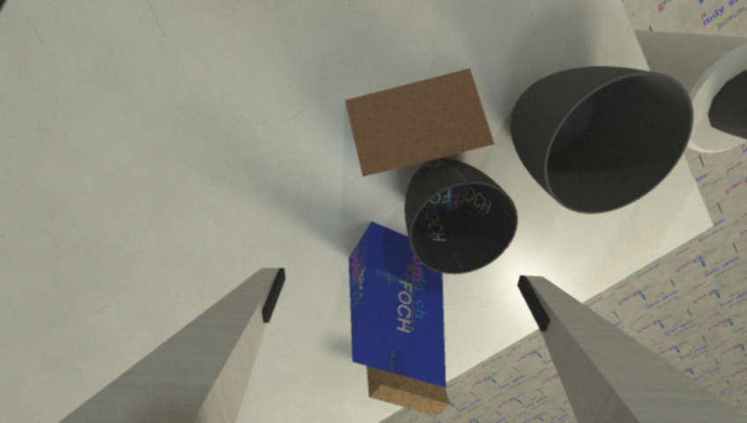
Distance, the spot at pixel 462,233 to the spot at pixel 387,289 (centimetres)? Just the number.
8.4
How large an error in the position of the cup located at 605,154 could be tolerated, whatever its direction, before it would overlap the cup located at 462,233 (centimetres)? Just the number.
2.2
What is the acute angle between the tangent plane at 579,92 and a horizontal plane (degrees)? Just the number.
89
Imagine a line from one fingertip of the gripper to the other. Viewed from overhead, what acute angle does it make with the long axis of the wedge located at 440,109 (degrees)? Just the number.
14
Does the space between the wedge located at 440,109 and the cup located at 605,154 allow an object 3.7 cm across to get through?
no
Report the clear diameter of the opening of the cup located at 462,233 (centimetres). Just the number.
7.8
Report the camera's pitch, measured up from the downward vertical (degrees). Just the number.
30
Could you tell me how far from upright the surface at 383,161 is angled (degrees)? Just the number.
47
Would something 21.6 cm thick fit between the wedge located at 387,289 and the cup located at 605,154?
no
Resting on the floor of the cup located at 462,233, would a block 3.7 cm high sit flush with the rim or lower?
yes
